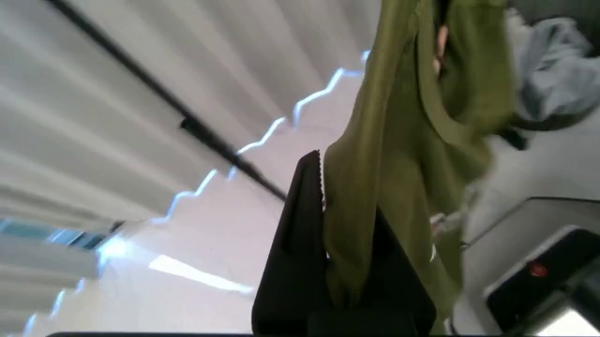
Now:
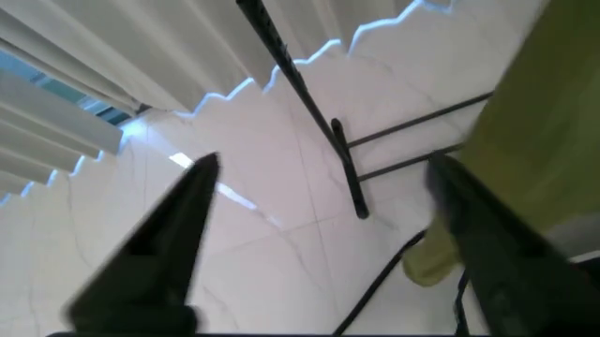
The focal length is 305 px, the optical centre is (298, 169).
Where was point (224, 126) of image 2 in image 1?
[199, 221]
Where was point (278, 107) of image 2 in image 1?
[245, 189]
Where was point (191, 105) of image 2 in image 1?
[165, 209]
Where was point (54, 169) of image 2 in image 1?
[33, 314]
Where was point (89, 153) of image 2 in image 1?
[69, 285]
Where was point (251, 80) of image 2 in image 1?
[215, 172]
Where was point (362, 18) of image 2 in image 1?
[296, 96]
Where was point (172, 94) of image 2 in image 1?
[143, 204]
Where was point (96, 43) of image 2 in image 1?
[61, 179]
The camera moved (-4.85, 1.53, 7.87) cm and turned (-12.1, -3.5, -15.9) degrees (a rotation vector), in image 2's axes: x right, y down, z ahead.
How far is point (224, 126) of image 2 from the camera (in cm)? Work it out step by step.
Match in image 1: (199, 221)
Lens distortion: small
With the camera's turn undone = (199, 221) rotated by (12.1, 3.5, 15.9) degrees = (218, 131)
Shift in x = 218 - 224 = -6 px, too small to triangulate
Estimated depth ≈ 142.5 cm
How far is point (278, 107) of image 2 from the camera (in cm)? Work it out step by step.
Match in image 1: (245, 189)
Lens distortion: small
With the camera's turn undone = (245, 189) rotated by (12.1, 3.5, 15.9) degrees = (269, 112)
Shift in x = 269 - 278 = -9 px, too small to triangulate
Estimated depth ≈ 135.4 cm
